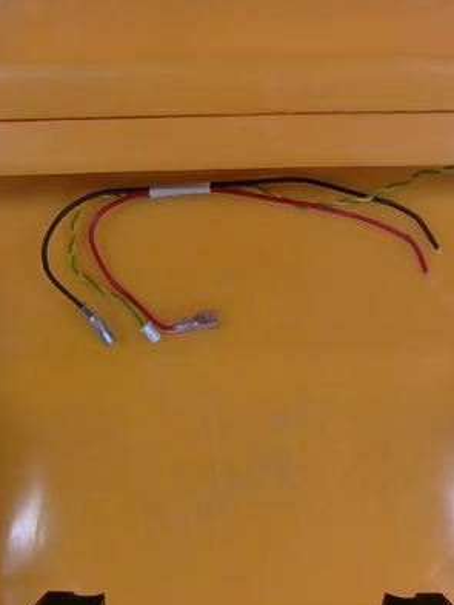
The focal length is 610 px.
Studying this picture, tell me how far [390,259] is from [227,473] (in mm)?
123

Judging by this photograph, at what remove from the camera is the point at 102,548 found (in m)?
0.296

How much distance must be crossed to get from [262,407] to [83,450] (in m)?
0.085

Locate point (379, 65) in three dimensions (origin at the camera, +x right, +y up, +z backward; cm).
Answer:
(4.4, 6.8, -17.4)

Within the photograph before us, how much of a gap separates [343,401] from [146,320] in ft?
0.313

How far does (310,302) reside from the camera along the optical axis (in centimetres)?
26.0

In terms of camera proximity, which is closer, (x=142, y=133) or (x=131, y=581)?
(x=142, y=133)

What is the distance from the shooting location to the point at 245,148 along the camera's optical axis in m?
0.181

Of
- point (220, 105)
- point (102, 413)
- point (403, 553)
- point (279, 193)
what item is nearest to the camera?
point (220, 105)

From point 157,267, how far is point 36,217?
53 millimetres

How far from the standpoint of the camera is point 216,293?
0.849 ft

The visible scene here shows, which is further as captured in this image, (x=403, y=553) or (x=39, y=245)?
(x=403, y=553)

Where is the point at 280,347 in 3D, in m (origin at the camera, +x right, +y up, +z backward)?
(0.024, -0.020, -0.266)

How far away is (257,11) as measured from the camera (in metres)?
0.228

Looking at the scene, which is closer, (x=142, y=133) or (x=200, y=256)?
(x=142, y=133)

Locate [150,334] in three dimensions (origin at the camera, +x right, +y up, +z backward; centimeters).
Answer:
(-3.2, -1.4, -25.8)

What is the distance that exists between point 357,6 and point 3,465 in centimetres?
24.7

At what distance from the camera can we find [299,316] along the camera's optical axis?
262 mm

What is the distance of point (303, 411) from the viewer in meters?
0.275

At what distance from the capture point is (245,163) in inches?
7.16

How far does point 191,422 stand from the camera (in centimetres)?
27.6

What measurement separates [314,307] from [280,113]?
0.103 m

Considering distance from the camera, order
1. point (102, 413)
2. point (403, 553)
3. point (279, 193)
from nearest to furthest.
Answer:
point (279, 193), point (102, 413), point (403, 553)
